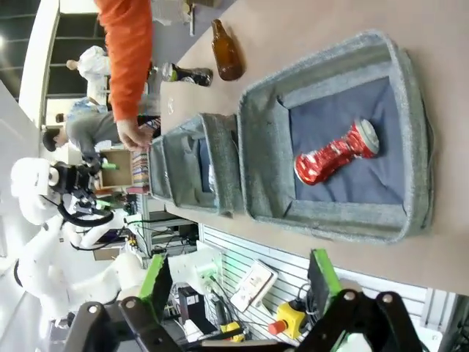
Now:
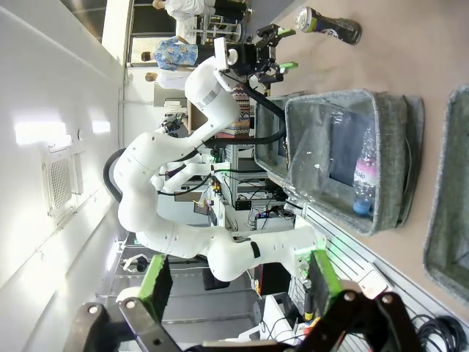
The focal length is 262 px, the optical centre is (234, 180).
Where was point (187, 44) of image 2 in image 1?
[97, 105]
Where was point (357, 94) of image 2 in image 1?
[195, 117]
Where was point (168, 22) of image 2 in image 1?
[80, 83]
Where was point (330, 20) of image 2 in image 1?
[187, 70]
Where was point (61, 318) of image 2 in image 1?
out of view
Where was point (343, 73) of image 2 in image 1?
[203, 110]
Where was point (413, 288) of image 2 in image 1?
[292, 267]
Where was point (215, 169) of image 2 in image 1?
[127, 222]
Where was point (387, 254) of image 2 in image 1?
[247, 234]
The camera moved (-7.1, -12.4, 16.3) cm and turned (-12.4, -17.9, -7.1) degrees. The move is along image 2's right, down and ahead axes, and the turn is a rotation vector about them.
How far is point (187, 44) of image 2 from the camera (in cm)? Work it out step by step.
Match in image 1: (97, 105)
Lens distortion: too large to triangulate
Estimated depth ≈ 359.2 cm
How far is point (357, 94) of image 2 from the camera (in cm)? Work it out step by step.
Match in image 1: (195, 117)
Lens distortion: too large to triangulate
Estimated depth ≈ 33.3 cm
